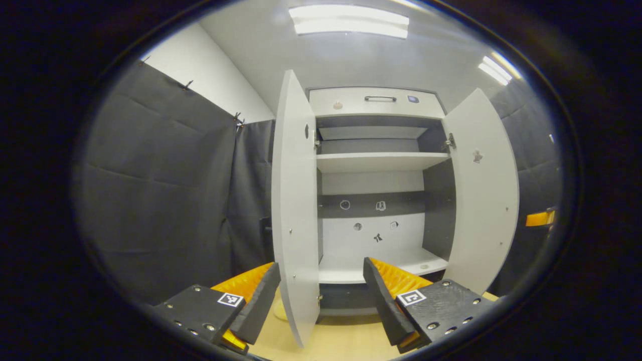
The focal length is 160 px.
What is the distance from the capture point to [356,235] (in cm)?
66.3

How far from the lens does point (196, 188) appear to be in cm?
79.6

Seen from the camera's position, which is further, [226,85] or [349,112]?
[226,85]

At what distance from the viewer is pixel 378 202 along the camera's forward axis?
2.171 feet

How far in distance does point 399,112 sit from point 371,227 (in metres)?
0.54

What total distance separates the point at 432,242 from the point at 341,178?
1.760ft

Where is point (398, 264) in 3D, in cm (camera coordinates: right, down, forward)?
(32.6, 38.0, 51.7)

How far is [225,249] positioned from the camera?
88.2cm

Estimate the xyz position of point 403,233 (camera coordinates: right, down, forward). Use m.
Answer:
(0.385, 0.267, 0.632)

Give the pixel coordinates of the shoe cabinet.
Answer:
(373,165)

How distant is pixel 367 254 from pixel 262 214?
2.199 ft

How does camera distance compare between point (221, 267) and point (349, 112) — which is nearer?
point (349, 112)

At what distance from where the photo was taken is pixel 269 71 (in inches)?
57.68

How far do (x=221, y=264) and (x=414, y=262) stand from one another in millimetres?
1165

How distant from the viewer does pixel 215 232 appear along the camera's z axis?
2.874 ft

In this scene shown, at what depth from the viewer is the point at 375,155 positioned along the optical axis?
0.46 metres

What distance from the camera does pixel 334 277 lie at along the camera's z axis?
470 millimetres

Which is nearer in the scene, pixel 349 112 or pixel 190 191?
pixel 349 112
